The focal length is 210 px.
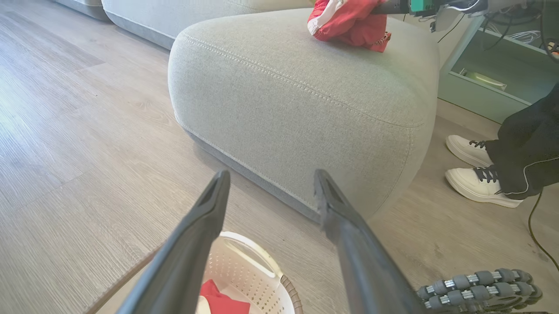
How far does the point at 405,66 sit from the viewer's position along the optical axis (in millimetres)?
429

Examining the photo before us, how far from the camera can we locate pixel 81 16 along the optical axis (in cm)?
129.0

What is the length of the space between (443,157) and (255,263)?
0.949m

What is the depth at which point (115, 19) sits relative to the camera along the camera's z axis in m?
1.146

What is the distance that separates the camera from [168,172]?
0.589m

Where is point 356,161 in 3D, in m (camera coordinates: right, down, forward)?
(0.125, 0.017, 0.341)

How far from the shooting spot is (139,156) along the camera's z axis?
1.992 ft

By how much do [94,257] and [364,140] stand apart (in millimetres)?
547

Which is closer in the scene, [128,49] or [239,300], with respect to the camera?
[239,300]

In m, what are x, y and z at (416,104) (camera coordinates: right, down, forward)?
(0.227, -0.076, 0.347)

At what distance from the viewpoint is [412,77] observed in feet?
1.312

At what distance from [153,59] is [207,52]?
0.822m

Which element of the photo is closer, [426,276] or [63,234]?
[63,234]

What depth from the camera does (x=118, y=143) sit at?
627 millimetres

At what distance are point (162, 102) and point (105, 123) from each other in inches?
7.90

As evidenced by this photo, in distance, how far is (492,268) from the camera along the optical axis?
552 millimetres

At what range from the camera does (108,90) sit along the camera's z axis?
31.35 inches

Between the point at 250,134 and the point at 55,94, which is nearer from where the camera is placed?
the point at 250,134

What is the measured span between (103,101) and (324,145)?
819mm

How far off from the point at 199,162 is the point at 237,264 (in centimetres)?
36.4

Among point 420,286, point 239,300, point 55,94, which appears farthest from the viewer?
point 55,94

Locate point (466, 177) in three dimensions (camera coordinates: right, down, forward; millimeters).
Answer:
(663, 93, 730)

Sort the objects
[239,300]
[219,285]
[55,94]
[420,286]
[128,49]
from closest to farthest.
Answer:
[239,300], [219,285], [420,286], [55,94], [128,49]
